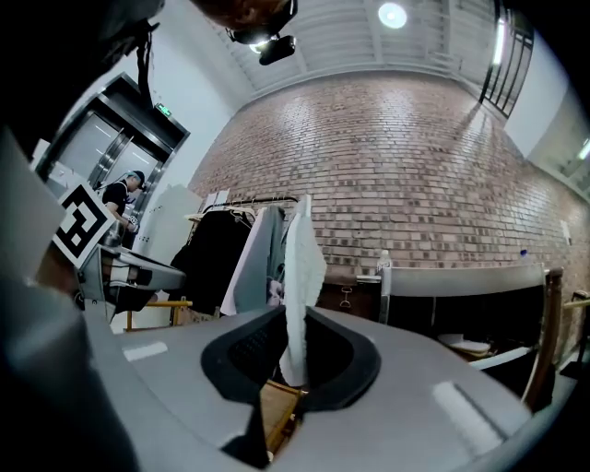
Need depth of the spot at column 368, row 266 from the camera. (in cm) Leave out the unit.

78.0

Need depth of the spot at column 246, row 203 from the camera. (in cm) Leave out the unit.

101.0

Need depth of the spot at column 326, row 279 from the camera. (in cm) Leave out the unit.

41.7

Need depth of the spot at column 348, row 151 from the camera. (in cm) Leave out the unit.

113.7

Need depth of the spot at column 270, row 170 from the camera. (in cm) Leave out the unit.

140.2

